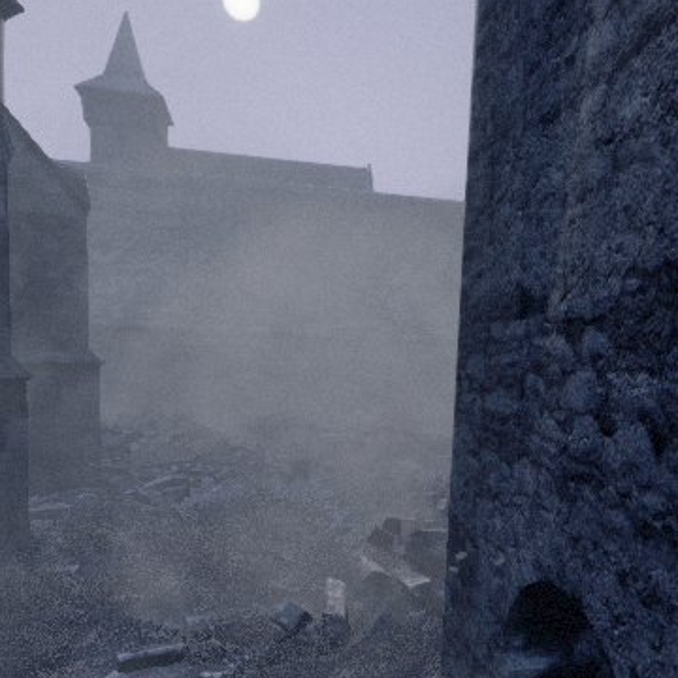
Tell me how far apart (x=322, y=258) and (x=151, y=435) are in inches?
458

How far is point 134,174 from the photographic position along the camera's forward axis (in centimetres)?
2629

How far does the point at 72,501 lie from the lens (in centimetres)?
970

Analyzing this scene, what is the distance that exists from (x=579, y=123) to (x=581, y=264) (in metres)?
0.59

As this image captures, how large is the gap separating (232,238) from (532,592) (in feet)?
72.9

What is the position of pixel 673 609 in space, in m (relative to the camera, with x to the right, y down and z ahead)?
(1.02, 0.82, 1.63)

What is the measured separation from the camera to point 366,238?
2485cm

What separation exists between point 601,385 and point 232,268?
21074 millimetres

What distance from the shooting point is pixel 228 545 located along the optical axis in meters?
7.64

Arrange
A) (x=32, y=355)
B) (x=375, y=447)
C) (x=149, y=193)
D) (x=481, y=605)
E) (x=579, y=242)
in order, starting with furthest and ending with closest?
(x=149, y=193)
(x=375, y=447)
(x=32, y=355)
(x=481, y=605)
(x=579, y=242)

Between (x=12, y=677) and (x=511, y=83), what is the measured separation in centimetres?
524

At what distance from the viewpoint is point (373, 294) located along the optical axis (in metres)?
22.4

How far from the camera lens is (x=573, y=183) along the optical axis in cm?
249

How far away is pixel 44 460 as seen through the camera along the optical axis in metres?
10.4

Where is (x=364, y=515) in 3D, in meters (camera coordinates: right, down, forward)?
(0.40, 2.64, 8.74)

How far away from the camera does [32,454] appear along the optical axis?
10348 millimetres

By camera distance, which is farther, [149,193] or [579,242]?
[149,193]

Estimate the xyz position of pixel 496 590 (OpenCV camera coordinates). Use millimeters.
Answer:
(851, 1362, 3031)

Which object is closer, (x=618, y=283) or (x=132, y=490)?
(x=618, y=283)

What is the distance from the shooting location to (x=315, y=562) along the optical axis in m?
7.17

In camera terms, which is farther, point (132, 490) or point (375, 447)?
point (375, 447)

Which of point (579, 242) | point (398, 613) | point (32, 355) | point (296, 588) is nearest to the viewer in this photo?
point (579, 242)

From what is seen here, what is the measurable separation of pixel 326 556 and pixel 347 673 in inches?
96.4
